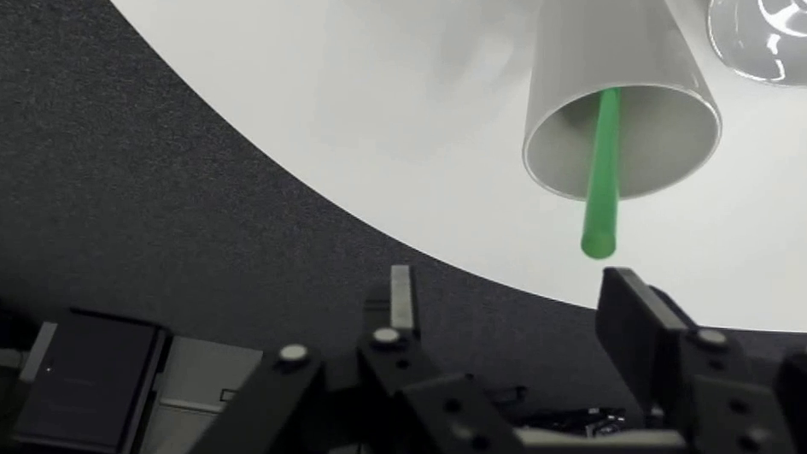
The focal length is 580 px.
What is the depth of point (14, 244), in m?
2.311
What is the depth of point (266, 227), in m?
2.031
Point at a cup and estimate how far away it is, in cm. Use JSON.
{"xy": [610, 39], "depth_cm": 26.2}
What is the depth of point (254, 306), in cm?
263.7
